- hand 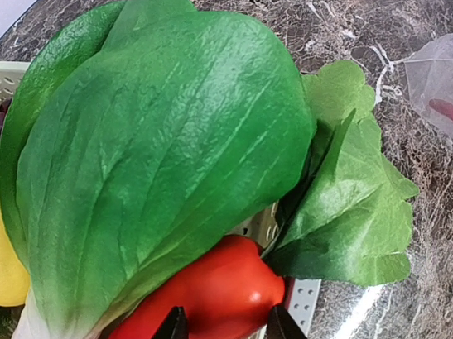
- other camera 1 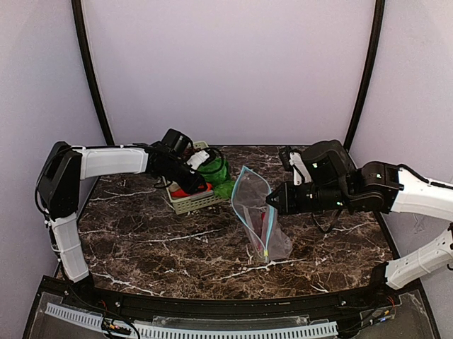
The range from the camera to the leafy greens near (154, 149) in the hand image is 65 mm.
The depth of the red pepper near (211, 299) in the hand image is 90 mm.
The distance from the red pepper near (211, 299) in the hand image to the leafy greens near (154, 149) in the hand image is 57 mm.
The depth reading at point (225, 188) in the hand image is 77 mm.
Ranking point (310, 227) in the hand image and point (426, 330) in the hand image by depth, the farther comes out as point (426, 330) in the hand image.
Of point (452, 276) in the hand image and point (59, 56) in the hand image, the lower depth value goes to point (59, 56) in the hand image.
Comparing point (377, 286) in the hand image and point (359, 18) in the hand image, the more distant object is point (359, 18) in the hand image.
